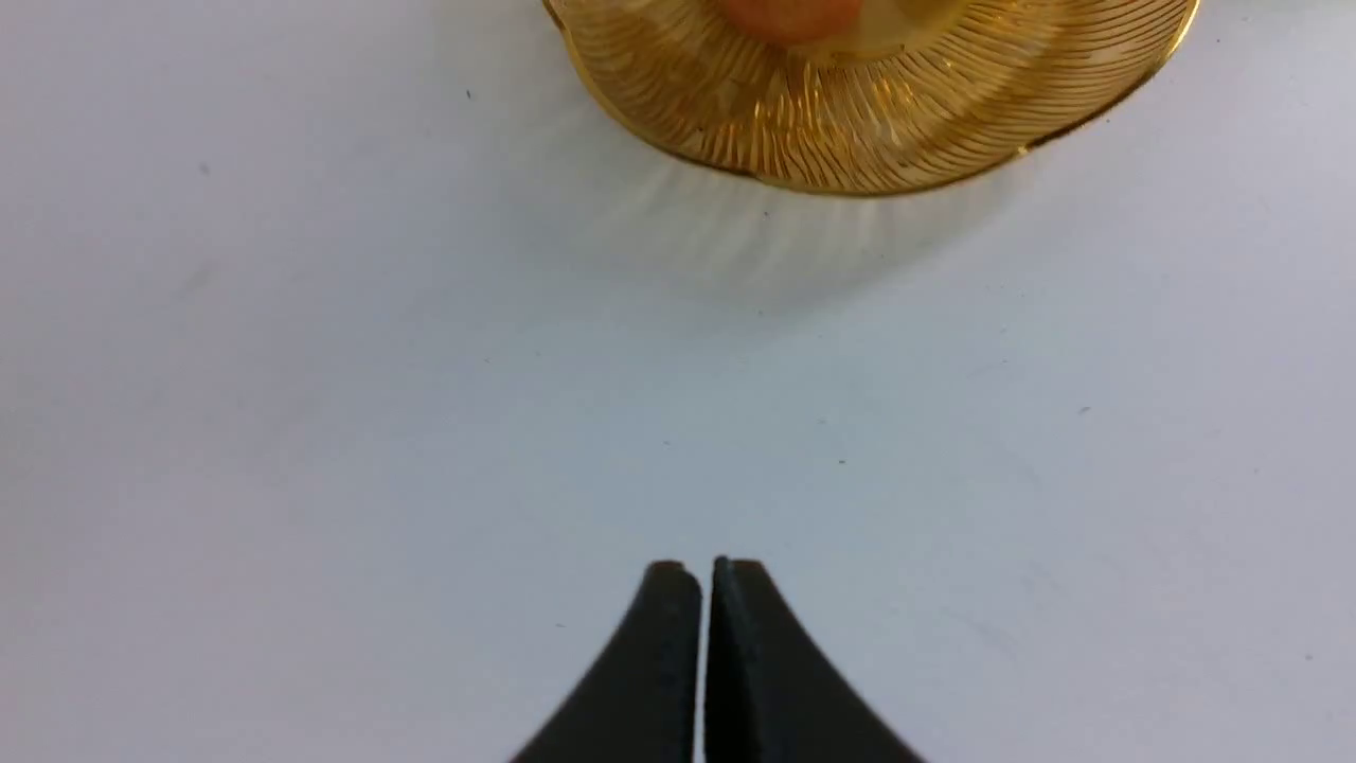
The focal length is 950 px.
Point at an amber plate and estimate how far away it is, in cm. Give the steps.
Pixel: (878, 149)
Opposite edges: (592, 98), (1124, 98)
Apparent size = 1124 - 592 = 532 px
Actual size: about 18.6 cm
Distance = focal length * actual size / apparent size = 950 * 18.6 / 532 = 33.2 cm
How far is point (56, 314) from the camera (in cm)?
39.2
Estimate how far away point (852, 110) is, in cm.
35.4
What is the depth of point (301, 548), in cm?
36.5
